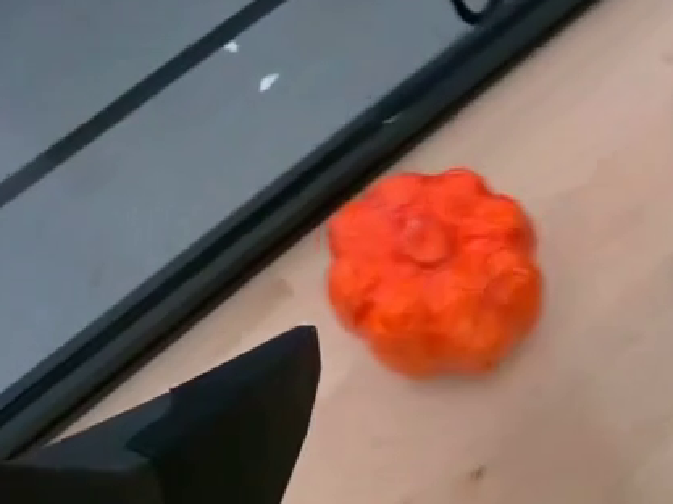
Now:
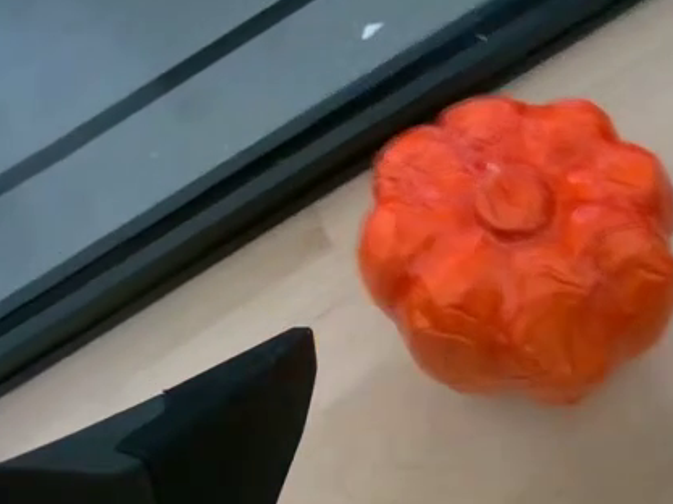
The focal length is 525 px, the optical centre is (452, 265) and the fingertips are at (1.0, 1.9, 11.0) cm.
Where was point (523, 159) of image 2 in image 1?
[430, 214]
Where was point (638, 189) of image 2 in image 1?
[506, 224]
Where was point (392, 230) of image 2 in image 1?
[351, 272]
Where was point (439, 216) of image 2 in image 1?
[381, 259]
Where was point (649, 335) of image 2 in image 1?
[531, 316]
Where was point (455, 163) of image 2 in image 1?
[385, 223]
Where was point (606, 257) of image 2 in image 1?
[491, 270]
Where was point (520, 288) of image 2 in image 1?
[441, 298]
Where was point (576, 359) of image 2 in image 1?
[483, 337]
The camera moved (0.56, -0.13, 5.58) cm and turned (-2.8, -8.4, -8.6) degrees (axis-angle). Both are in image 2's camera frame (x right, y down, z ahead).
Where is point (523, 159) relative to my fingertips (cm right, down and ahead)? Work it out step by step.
Same point in image 1: (430, 214)
Lens distortion: small
Without the rotation = (430, 214) rotated by (2.8, 8.4, 8.6) degrees = (517, 191)
Shift in y = 191 - 159 = 32 px
Pixels from centre = 191 - 265 = -74 px
Depth = (focal length * move down - pixels from centre * move ahead) / shift = (525 * (-0.13) - (-74) * 5.58) / 32 = (-68.25 - (-412.92)) / 32 = 344.67 / 32 = 10.8 cm
Right of the camera = (x - centre x) * depth / focal length = (523 - 452) * 10.8 / 525 = 1.5 cm
Down from the camera = (y - centre y) * depth / focal length = (159 - 265) * 10.8 / 525 = -2.2 cm
From the fingertips = (right, down, depth) - fingertips = (1.5, -2.2, 10.8) - (1.0, 1.9, 11.0) = (0.5, -4.1, -0.2) cm
Would the fingertips close on that exact spot? no
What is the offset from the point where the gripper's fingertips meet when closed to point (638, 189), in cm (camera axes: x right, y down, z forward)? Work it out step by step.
Same point in image 1: (506, 224)
Lens distortion: small
Without the rotation = (506, 224) rotated by (2.8, 8.4, 8.6) degrees = (593, 211)
Shift in x = 593 - 638 = -45 px
Pixels from centre = 593 - 452 = 141 px
Depth = (focal length * move right - pixels from centre * move ahead) / shift = (525 * 0.56 - 141 * 5.58) / (-45) = (294 - 786.78) / (-45) = -492.78 / (-45) = 11.0 cm
Right of the camera = (x - centre x) * depth / focal length = (638 - 452) * 11.0 / 525 = 3.9 cm
Down from the camera = (y - centre y) * depth / focal length = (189 - 265) * 11.0 / 525 = -1.6 cm
From the fingertips = (right, down, depth) - fingertips = (3.9, -1.6, 11.0) - (1.0, 1.9, 11.0) = (2.9, -3.5, 0.0) cm
Would the fingertips close on that exact spot? no
